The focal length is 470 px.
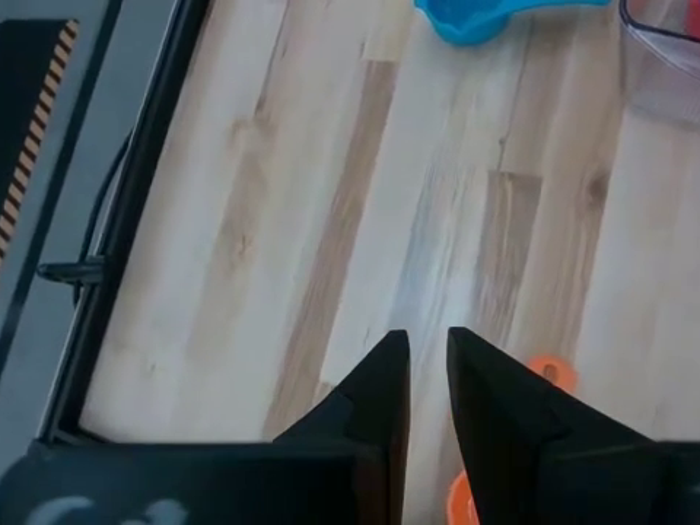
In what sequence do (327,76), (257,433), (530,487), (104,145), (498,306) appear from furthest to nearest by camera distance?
(104,145)
(327,76)
(257,433)
(498,306)
(530,487)

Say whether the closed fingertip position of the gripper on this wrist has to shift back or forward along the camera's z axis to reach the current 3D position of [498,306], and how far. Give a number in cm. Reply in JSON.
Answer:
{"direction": "forward", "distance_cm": 21.9}

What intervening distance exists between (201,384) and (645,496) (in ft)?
1.343

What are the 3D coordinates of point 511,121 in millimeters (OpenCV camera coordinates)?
(122, -106, 349)

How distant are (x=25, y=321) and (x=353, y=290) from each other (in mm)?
1828

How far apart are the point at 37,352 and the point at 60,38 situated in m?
1.238

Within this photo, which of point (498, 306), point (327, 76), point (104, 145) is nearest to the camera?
point (498, 306)

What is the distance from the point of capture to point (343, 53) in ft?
1.371

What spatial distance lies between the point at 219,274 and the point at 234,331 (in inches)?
2.08

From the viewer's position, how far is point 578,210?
1.045 ft

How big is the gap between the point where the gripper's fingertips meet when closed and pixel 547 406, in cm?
4.5

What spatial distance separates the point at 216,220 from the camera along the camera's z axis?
43.5 centimetres

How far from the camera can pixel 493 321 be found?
0.327m

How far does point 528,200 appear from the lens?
13.12 inches

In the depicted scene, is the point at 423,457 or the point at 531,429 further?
the point at 423,457

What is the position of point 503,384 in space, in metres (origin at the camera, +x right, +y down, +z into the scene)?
(0.025, 0.019, 0.074)

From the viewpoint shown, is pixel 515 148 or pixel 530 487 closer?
pixel 530 487

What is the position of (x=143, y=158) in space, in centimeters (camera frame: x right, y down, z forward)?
(-19.7, -10.0, 46.5)

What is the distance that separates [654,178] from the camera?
11.96 inches

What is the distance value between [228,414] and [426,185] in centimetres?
24.5

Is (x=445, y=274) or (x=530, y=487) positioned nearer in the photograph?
(x=530, y=487)

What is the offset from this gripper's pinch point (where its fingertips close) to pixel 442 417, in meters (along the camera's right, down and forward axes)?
(0.048, 0.089, 0.220)

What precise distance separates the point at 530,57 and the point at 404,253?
0.584ft

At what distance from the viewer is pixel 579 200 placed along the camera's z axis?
31.9cm

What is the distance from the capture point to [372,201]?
380mm

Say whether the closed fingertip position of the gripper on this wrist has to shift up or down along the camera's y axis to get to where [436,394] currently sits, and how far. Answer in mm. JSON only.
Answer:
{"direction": "down", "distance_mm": 74}

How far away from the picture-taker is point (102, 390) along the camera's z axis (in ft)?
1.469
